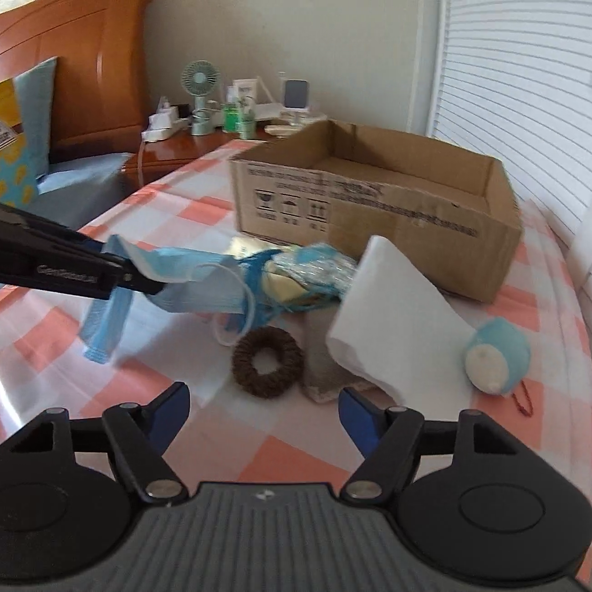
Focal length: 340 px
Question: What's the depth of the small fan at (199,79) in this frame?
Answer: 71.6 centimetres.

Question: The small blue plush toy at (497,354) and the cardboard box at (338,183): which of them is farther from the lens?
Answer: The cardboard box.

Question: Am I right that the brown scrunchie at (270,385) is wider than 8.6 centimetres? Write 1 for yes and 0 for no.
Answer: 0

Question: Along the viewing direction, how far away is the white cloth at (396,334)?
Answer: 18.6 centimetres.

